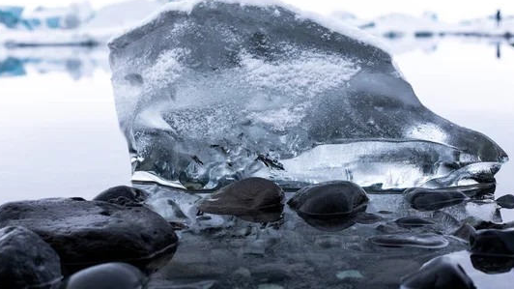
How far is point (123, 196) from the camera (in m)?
3.467
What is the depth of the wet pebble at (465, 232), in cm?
270.7
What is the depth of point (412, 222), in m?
2.947
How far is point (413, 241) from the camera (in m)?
2.644
